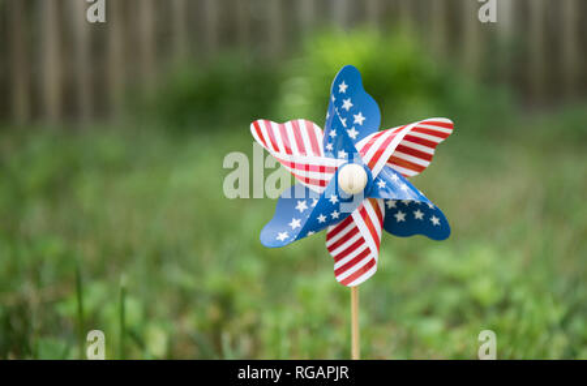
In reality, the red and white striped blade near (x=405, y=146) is 1.3 in wide.
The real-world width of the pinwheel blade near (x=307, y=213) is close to 1.3 in.
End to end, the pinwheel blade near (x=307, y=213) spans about 2.7 in.
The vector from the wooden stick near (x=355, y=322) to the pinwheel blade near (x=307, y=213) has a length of 3.0 in.
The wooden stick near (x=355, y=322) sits 19.2 in from the camera.
